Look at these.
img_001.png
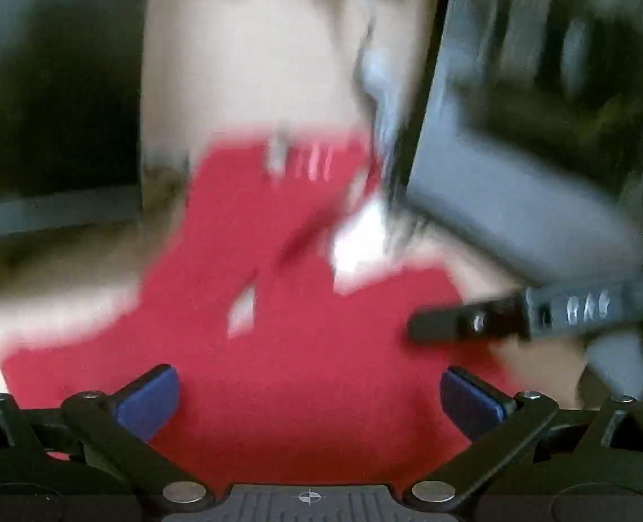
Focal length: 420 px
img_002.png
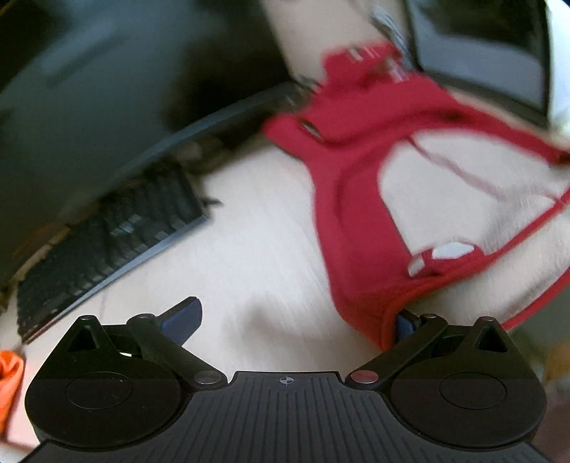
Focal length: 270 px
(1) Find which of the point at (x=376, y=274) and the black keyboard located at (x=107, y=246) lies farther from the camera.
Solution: black keyboard located at (x=107, y=246)
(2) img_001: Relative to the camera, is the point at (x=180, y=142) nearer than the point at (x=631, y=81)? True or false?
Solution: false
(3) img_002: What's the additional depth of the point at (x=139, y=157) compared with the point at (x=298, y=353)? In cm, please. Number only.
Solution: 10.8
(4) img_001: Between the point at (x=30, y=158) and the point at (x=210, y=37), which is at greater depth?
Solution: point at (x=210, y=37)
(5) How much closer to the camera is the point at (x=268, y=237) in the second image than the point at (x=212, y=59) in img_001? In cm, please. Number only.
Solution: 12.6
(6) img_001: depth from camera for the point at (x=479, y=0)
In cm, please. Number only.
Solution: 40.6
